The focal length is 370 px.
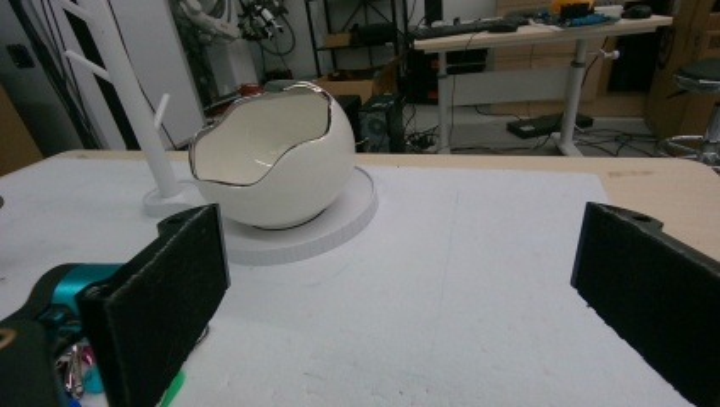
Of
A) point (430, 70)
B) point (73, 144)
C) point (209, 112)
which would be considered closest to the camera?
point (73, 144)

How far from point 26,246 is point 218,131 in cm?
23.2

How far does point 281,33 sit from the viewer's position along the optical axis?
9.952 feet

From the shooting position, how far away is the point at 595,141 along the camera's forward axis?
6.211ft

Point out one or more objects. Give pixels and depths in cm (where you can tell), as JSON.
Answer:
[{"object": "white egg-shaped bowl", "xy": [272, 156]}, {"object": "white peg stand", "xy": [128, 94], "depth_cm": 34.2}]

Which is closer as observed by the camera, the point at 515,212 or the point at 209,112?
the point at 515,212

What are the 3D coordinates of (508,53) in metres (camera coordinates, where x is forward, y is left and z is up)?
(2.206, -0.892, 0.900)

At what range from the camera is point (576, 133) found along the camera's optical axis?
2023 mm

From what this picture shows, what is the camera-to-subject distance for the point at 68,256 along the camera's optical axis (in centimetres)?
33.6

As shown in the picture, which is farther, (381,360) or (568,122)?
(568,122)

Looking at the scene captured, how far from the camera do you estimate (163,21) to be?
77.57 inches

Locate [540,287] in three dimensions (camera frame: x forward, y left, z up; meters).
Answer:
(0.235, -0.116, -0.054)

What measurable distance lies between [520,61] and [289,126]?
224.6 cm

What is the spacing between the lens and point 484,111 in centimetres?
254.8

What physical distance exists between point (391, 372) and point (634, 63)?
2550mm

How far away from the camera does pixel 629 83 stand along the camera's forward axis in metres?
2.103

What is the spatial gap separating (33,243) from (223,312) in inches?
10.45

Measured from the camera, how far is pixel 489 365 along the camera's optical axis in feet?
0.632
